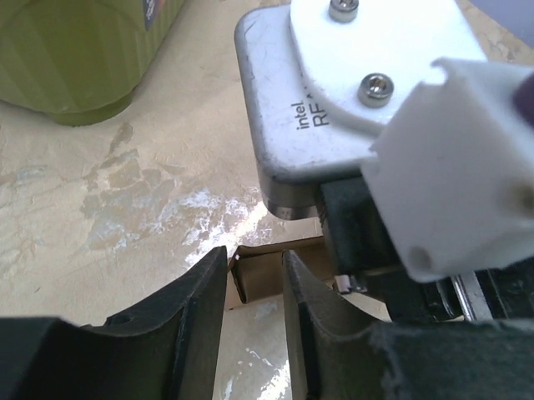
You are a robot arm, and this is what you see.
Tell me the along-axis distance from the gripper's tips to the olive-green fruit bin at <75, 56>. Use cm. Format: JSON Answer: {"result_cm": 13}
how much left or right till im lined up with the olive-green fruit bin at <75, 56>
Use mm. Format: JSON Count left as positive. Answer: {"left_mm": 116}
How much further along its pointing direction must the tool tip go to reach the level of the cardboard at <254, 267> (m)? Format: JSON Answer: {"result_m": 0.01}
